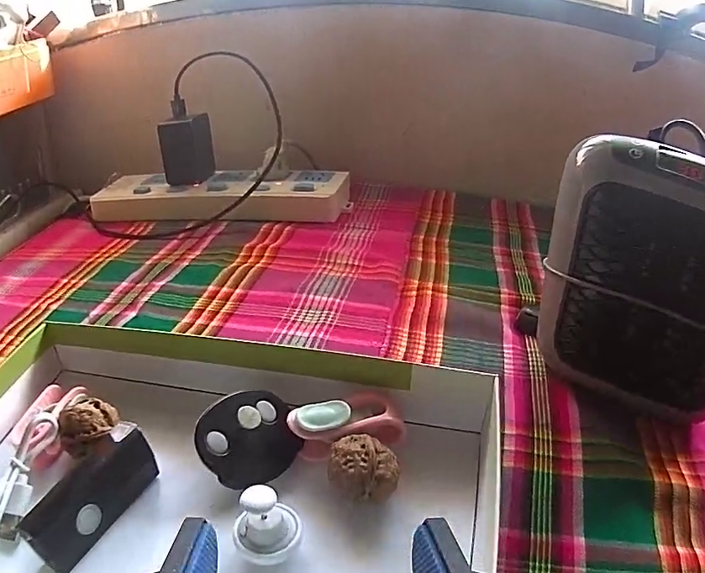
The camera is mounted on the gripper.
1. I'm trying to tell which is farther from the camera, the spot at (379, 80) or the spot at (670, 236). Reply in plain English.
That's the spot at (379, 80).
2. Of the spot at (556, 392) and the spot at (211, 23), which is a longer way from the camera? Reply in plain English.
the spot at (211, 23)
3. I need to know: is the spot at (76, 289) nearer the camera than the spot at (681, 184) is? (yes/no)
No.
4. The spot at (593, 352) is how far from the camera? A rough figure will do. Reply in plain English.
Roughly 240 mm from the viewpoint.
